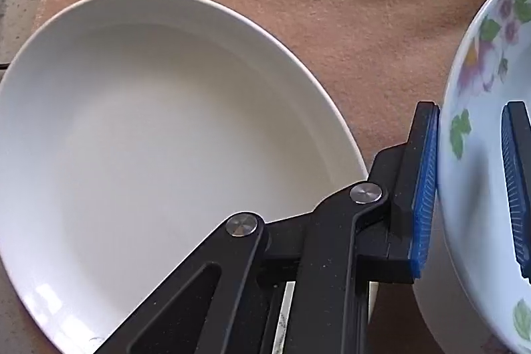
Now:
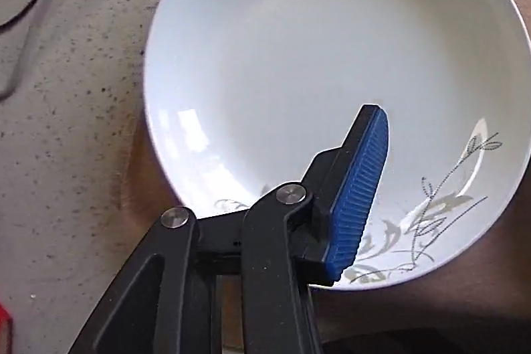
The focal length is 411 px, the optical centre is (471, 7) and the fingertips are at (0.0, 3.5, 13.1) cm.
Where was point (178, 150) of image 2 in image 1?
[44, 315]
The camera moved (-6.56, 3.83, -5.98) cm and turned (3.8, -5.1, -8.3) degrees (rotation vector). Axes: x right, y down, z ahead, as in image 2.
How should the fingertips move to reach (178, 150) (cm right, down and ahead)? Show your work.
Match in image 1: (44, 315)
Lens distortion: too large to triangulate
Depth by eye ≈ 12.4 cm
Right of the camera ≈ -11.5 cm
Down from the camera ≈ 5.6 cm
From the fingertips = (right, down, depth) - fingertips = (-11.5, 5.6, 12.4) - (0.0, 3.5, 13.1) = (-11.5, 2.1, -0.7) cm
Would closing now pinch that exact spot? no
